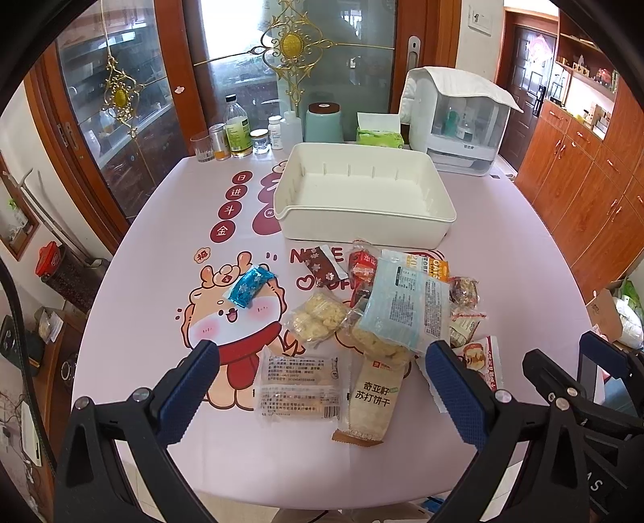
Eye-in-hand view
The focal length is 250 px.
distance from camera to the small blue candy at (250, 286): 371 millimeters
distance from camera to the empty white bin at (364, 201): 517 millimeters
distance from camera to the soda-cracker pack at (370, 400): 277 millimeters
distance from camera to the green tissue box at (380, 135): 598 millimeters
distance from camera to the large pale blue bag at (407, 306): 302 millimeters
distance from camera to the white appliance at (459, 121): 481 millimeters
